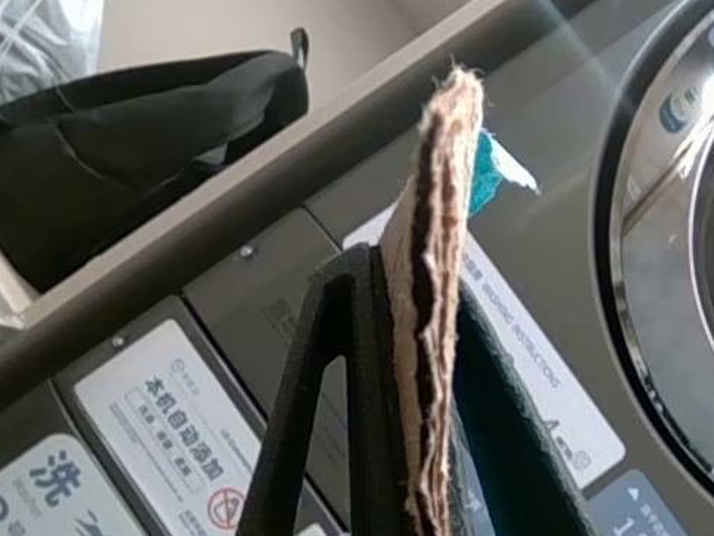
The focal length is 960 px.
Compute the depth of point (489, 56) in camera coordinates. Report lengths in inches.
The depth is 31.0 in.

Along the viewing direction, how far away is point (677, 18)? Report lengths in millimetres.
786 mm, roughly.

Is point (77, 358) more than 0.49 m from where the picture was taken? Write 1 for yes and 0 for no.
1

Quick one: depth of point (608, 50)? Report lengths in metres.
The depth is 0.786 m.

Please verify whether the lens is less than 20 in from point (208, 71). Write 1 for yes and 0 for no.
0

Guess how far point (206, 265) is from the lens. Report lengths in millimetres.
It's about 803 mm away.

